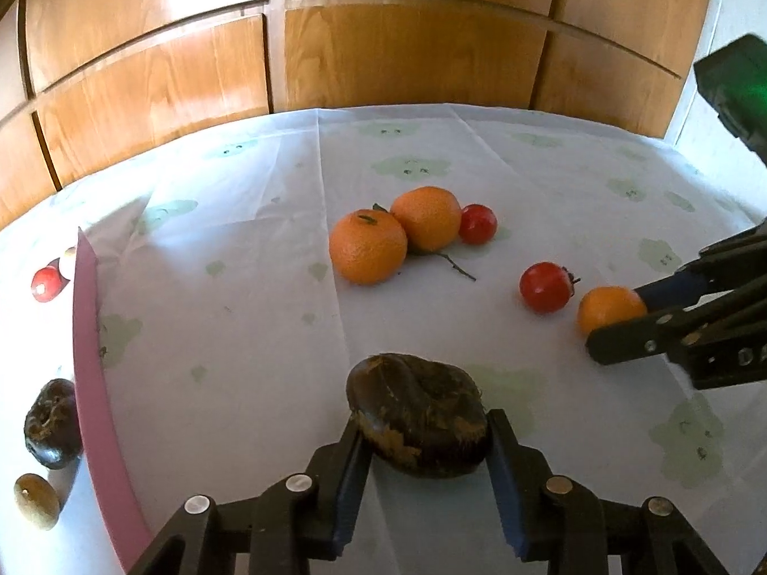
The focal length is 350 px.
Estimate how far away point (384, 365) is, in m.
0.107
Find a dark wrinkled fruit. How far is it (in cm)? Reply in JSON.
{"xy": [419, 420], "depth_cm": 9.5}
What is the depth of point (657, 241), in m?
0.256
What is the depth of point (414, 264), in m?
0.192
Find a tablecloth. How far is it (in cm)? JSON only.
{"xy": [248, 339], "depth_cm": 14.6}
